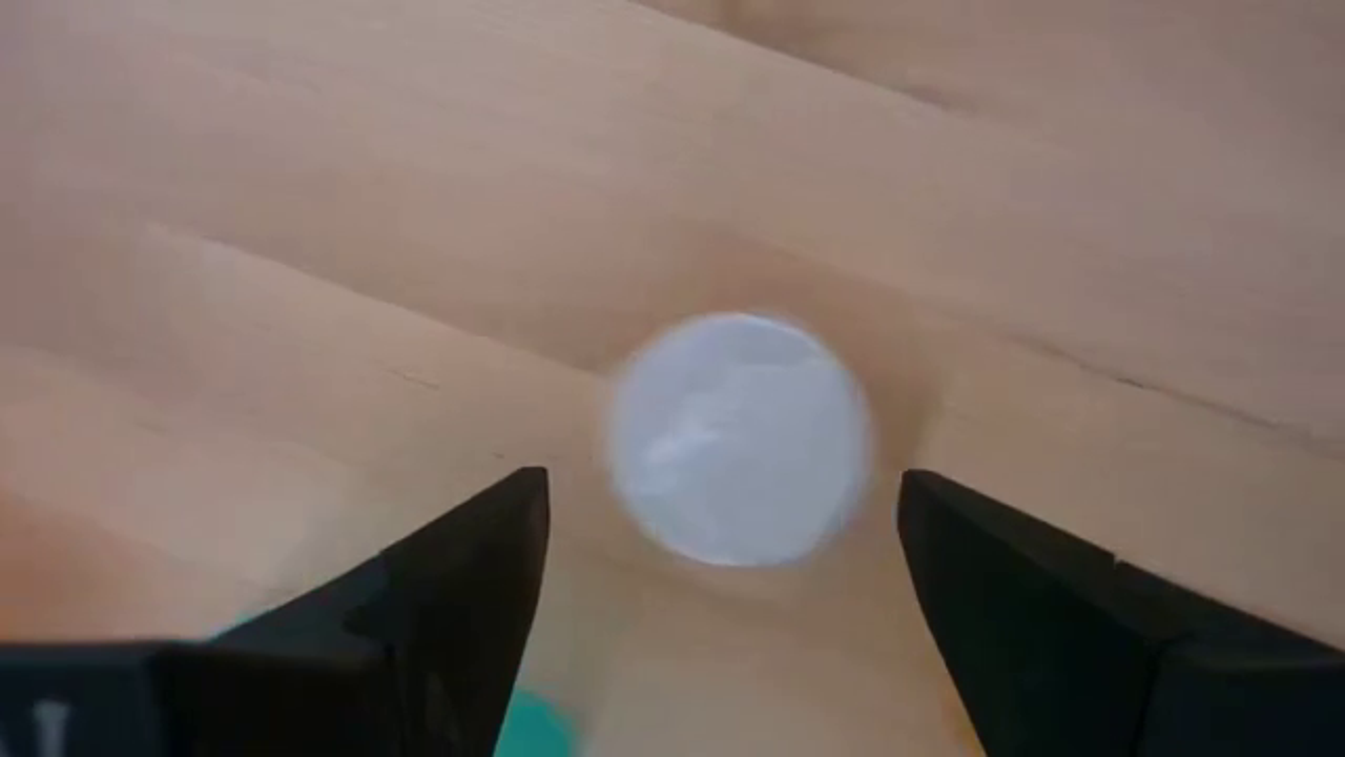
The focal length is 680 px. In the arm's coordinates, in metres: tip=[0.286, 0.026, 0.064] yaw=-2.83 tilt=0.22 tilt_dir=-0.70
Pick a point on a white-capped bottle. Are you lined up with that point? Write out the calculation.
White-capped bottle: at (738, 438)
Spot straight below the gripper: (738, 467)
Offset right in the picture ≈ 0.000 m
Offset up in the picture ≈ 0.005 m
Picture right, in the arm's axes = (cos(yaw), sin(yaw)) = (cos(-2.83), sin(-2.83)) = (-0.952, -0.307)
Picture up, in the arm's axes = (-sin(yaw), cos(yaw)) = (0.307, -0.952)
Move = offset right × picture right + offset up × picture up = 0.000 × (-0.952, -0.307) + 0.005 × (0.307, -0.952) = (0.002, -0.005) m
Goal = tip + move = (0.286, 0.026) + (0.002, -0.005) = (0.288, 0.021) m
Length of the move = √(0.002² + (-0.005)²) = 0.005 m
Lined up (within 0.02 m)? 0.005 < 0.02, so yes
